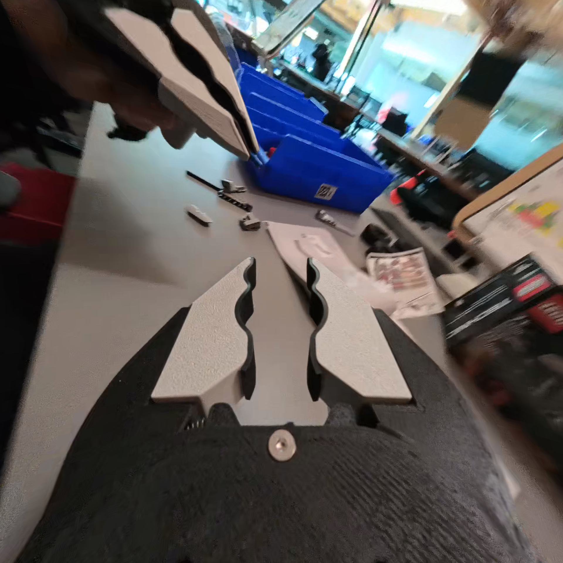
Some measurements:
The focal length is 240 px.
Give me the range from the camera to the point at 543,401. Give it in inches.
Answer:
Approximately 9.8 inches.
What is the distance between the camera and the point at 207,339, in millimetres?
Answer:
Somewhere near 79 millimetres.
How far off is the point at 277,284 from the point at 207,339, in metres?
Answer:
I get 0.201 metres.
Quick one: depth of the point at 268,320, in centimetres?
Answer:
23.6 centimetres or so.
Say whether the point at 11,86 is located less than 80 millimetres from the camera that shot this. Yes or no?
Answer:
no
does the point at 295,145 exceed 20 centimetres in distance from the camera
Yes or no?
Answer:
yes
